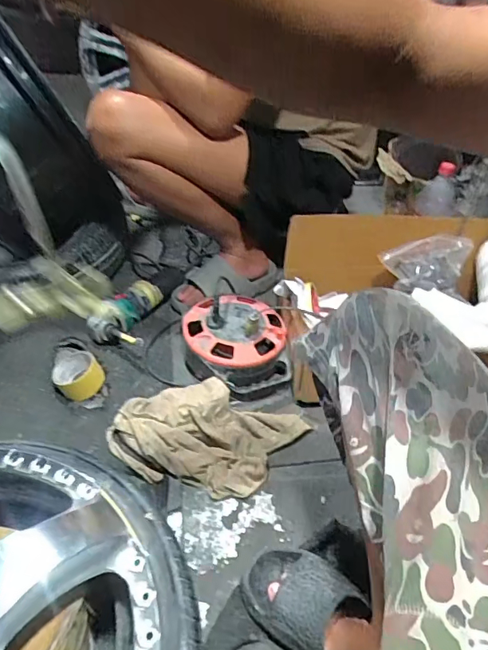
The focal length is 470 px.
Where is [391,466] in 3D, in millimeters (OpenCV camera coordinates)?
(124, 119, 400)

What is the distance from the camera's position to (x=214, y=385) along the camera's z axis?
85.8 cm

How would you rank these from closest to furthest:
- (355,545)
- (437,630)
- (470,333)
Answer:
1. (437,630)
2. (355,545)
3. (470,333)

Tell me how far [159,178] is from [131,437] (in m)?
0.48

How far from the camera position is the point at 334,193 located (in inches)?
40.68

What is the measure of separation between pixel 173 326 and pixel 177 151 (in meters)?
0.37

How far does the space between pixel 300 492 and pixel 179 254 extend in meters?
0.72

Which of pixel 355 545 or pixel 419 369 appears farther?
pixel 355 545

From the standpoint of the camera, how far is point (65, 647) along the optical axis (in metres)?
0.45

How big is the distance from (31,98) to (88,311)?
0.44m

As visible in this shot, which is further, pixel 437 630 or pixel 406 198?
pixel 406 198

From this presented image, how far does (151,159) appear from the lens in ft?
2.96

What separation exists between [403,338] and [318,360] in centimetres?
11.0

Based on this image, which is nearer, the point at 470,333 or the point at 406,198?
the point at 470,333

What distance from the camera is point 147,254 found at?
1.24 metres

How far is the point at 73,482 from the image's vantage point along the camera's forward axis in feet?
1.74

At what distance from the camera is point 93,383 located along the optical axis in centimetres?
91.4

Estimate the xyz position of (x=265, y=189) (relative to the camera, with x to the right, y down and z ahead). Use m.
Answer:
(0.044, -0.281, 0.987)

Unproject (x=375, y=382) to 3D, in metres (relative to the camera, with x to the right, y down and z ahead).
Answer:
(0.124, 0.054, 0.445)

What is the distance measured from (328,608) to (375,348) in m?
0.34

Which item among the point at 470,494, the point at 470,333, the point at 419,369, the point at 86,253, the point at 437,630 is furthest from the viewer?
the point at 86,253

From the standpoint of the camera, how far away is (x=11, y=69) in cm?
79.3

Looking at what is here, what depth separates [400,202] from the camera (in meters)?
1.23
